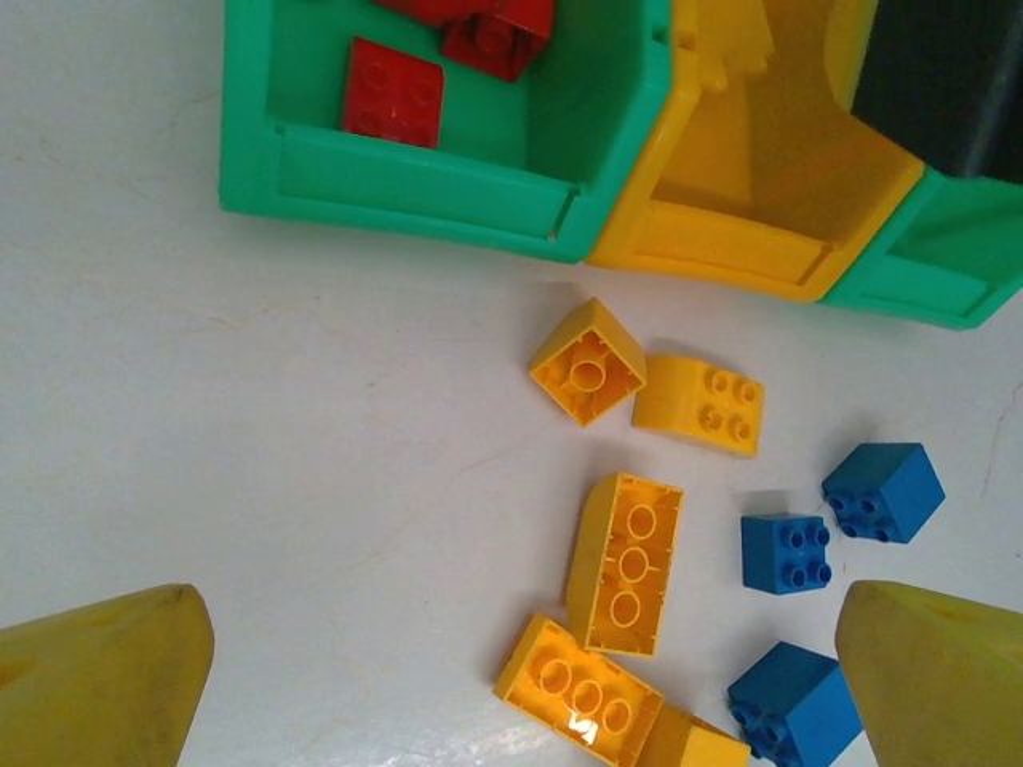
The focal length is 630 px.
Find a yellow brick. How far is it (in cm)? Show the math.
Location: (619, 574)
Edge pixels: (605, 651), (638, 478)
Size in the image = sqrt((638 - 605)^2 + (651 - 478)^2) = 176 px
Real size: about 6.4 cm
Distance from the camera = focal length * real size / size in the image = 630 * 6.4 / 176 = 22.9 cm
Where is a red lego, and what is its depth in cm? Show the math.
Location: (395, 88)
Edge pixels: (347, 83), (441, 102)
Size in the image = sqrt((441 - 347)^2 + (102 - 83)^2) = 96 px
Real size: about 3.2 cm
Distance from the camera = focal length * real size / size in the image = 630 * 3.2 / 96 = 21.0 cm
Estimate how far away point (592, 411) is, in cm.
24.2
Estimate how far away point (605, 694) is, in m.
0.238
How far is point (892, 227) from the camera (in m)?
0.254
